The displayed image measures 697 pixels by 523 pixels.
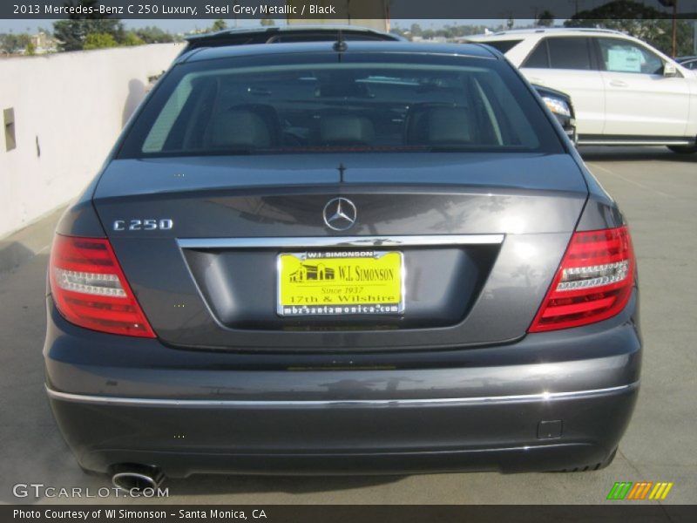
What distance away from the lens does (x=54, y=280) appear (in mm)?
3139

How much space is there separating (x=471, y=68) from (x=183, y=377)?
185 cm

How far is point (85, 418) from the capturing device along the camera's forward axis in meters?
2.99

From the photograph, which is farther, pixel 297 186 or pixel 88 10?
pixel 88 10

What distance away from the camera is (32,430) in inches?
169

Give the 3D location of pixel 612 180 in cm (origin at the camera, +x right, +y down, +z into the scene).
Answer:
(315, -96, 1191)

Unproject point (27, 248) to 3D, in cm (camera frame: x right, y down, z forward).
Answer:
(-246, -10, 764)

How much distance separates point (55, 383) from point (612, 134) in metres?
11.9

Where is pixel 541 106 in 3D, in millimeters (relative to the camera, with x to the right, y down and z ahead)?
(714, -572, 3689)

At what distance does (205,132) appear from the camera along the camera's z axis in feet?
12.4

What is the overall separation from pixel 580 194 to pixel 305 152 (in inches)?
36.0

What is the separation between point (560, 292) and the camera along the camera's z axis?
2955 millimetres

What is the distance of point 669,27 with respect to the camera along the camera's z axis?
72875 mm

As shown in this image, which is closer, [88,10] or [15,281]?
[15,281]

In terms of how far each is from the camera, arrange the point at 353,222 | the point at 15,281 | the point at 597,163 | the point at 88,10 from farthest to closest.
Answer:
the point at 88,10 → the point at 597,163 → the point at 15,281 → the point at 353,222

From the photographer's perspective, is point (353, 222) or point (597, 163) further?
point (597, 163)

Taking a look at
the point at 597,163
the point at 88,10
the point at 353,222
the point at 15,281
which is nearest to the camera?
the point at 353,222

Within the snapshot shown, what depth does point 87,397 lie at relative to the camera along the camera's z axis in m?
2.96

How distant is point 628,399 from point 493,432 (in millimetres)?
450

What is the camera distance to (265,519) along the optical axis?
3479mm

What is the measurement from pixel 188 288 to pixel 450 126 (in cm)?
129

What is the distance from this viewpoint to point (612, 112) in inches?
539

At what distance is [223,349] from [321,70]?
1542 millimetres
